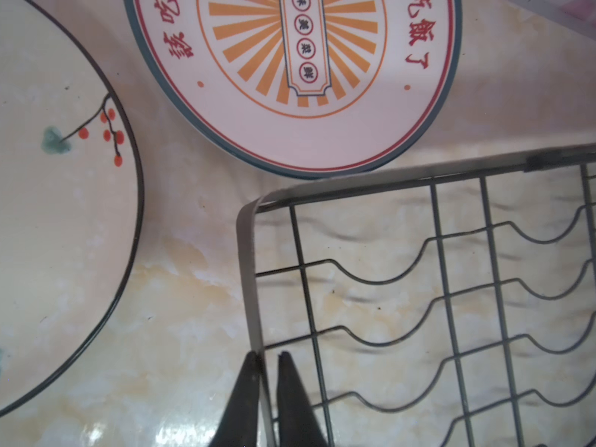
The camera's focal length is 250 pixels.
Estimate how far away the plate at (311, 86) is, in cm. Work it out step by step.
True size ≈ 17.0 cm
Edges: (162, 89), (448, 89)
Size in the image = 448 - 162 = 286 px
Distance = focal length · true size / size in the image = 250 · 17.0 / 286 = 14.9 cm
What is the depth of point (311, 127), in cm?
16.0
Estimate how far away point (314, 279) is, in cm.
16.1
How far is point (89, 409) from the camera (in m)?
0.137
